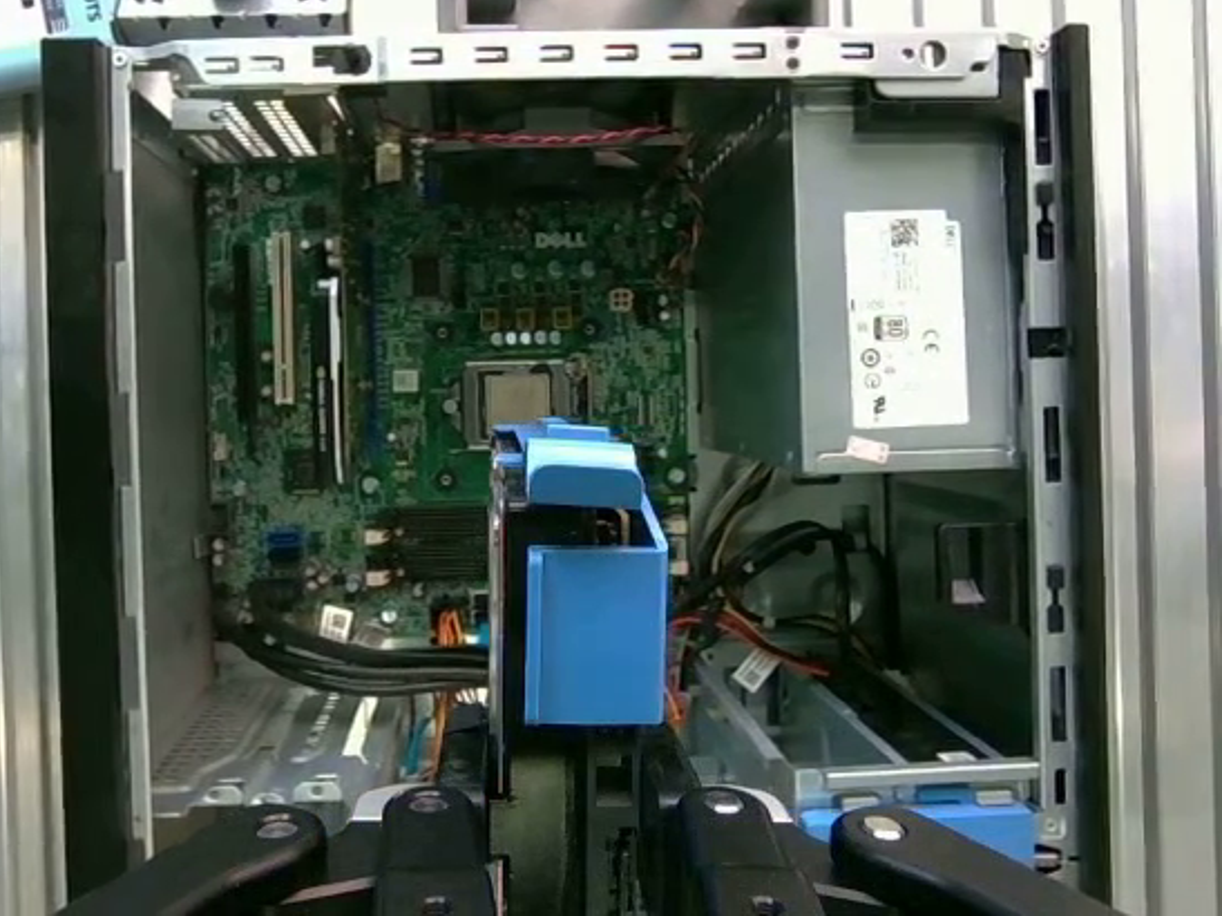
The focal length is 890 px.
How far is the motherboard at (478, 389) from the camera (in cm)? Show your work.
Real size ≈ 24.3 cm
Opposite edges: (209, 396), (687, 384)
Apparent size = √((687 − 209)² + (396 − 384)²) = 478 px
Depth = focal length × real size / apparent size = 890 × 24.3 / 478 = 45.2 cm
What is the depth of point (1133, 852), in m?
0.48
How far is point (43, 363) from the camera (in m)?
0.46
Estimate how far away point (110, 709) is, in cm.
29.2
